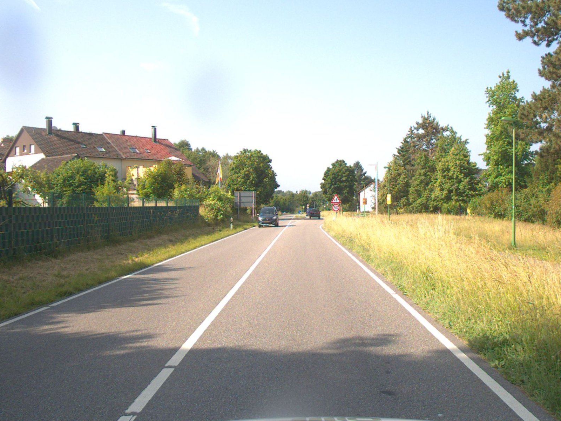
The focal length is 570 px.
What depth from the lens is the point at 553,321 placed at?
503cm

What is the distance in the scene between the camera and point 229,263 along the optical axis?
16.7 metres

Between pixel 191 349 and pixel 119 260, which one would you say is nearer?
pixel 191 349

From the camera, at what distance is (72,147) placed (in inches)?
2853

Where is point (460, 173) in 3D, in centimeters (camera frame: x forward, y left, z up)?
(5786, -1860, 363)

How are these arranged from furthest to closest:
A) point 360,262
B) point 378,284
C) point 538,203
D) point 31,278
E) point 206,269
point 538,203 > point 360,262 > point 206,269 > point 31,278 > point 378,284

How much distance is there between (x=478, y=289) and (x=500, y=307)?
676mm

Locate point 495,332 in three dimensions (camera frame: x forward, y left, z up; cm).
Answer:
(654, -252, -136)

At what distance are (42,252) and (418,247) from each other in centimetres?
1059

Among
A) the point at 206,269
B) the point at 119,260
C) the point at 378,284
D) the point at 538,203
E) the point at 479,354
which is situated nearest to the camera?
the point at 479,354

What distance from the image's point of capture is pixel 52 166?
60.4m

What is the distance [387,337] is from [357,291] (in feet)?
13.2

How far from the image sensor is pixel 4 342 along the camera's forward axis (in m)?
7.13

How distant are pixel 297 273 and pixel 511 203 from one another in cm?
3068

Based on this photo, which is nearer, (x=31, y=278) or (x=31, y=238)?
(x=31, y=278)

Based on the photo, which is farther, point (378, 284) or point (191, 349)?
point (378, 284)

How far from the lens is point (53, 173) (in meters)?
58.2

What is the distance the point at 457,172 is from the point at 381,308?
171 ft

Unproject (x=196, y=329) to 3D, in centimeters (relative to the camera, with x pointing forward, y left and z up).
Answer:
(741, 108, -147)

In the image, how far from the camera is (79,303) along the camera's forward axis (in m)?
10.2

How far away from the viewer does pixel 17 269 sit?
13.8 metres

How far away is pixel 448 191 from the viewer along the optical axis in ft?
193

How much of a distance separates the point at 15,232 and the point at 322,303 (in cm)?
942
